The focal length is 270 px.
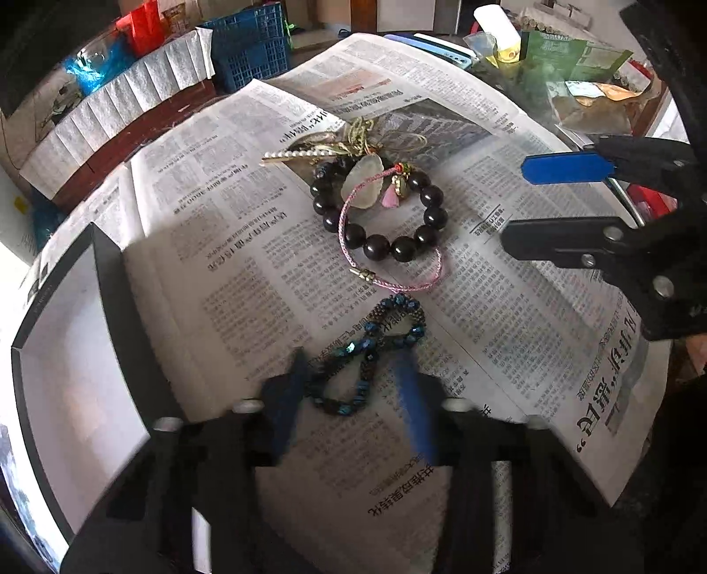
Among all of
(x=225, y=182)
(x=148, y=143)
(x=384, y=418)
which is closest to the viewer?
(x=384, y=418)

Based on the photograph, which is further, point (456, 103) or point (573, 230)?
point (456, 103)

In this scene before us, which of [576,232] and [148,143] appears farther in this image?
[148,143]

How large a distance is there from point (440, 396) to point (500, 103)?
0.311 meters

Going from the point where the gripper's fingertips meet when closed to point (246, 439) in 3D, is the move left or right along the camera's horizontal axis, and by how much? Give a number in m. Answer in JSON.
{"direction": "left", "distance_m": 0.030}

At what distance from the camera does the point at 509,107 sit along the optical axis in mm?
214

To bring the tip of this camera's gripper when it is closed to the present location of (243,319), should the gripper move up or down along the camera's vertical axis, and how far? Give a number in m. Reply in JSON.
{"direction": "up", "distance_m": 0.019}

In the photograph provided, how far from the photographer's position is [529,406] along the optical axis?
4.34 inches

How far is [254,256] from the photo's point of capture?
15.1cm

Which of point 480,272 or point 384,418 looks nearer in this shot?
point 384,418

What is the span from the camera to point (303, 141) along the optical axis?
7.90 inches

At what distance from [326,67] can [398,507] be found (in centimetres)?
43.7

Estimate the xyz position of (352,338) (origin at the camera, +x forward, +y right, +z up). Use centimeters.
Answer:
(13.0, 0.1, -2.3)

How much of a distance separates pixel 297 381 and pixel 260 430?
0.027 metres

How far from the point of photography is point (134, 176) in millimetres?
203

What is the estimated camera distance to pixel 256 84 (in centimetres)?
25.4

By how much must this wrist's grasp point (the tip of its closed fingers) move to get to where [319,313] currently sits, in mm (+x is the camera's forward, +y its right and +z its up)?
(5, -15, 23)

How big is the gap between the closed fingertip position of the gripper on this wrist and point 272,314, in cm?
4.6

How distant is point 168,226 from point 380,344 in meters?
0.171

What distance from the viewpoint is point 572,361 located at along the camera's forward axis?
0.116m

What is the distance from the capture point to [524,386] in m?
0.115

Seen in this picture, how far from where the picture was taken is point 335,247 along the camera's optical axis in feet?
0.498

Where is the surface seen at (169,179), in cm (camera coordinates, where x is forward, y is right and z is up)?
(19.0, -16.1, 9.9)

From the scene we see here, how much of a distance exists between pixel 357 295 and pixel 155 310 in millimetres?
127

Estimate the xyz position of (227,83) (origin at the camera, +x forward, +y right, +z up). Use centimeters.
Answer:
(107.6, -68.2, 115.6)

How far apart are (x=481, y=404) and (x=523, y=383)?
0.090ft

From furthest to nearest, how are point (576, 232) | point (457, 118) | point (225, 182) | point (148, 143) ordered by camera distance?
point (148, 143) → point (457, 118) → point (225, 182) → point (576, 232)
